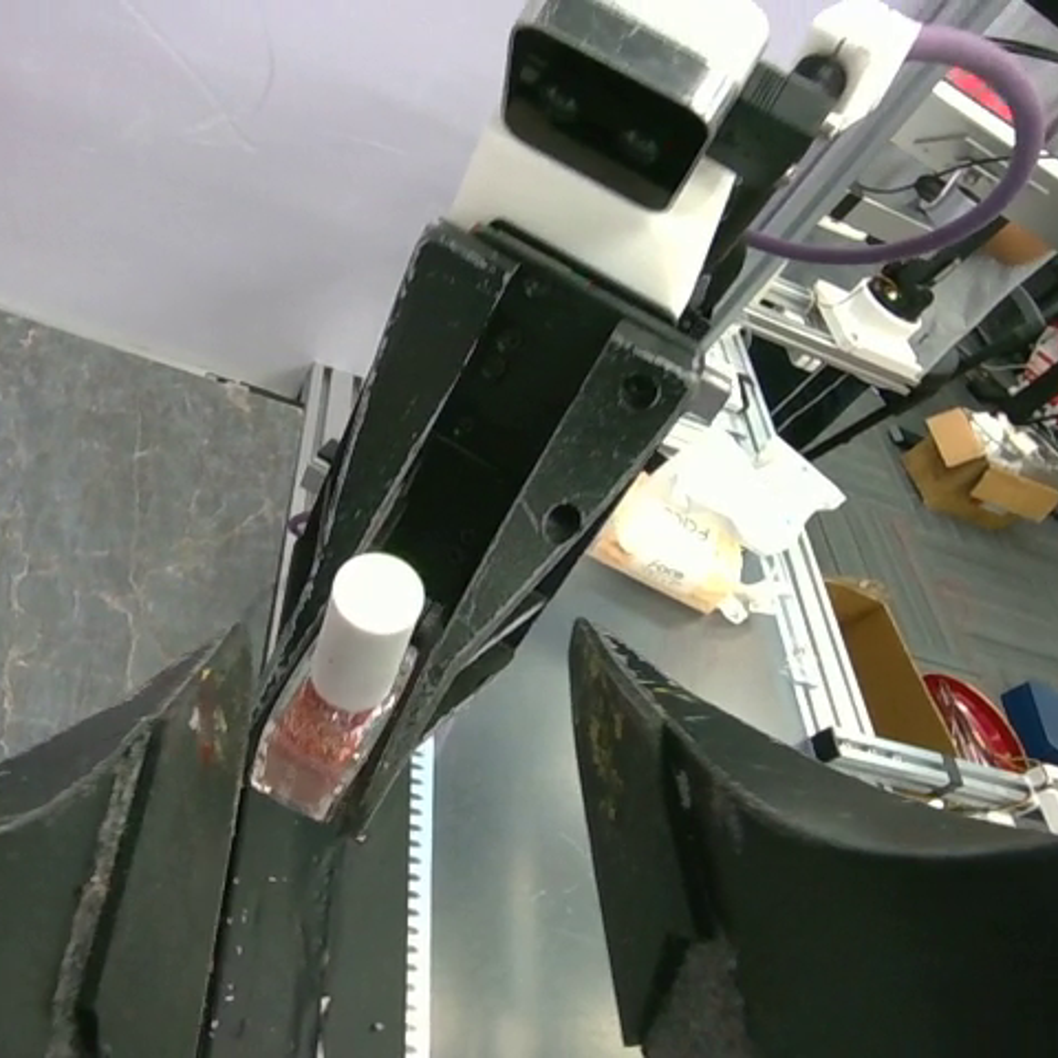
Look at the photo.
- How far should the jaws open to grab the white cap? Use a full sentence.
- The real-world width of the white cap is close to 1.4 centimeters.
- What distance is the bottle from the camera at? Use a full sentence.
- Measured from the camera, the bottle is 15.9 centimeters away.
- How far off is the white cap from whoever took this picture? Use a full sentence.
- From where the picture was taken, the white cap is about 14.2 centimeters away.
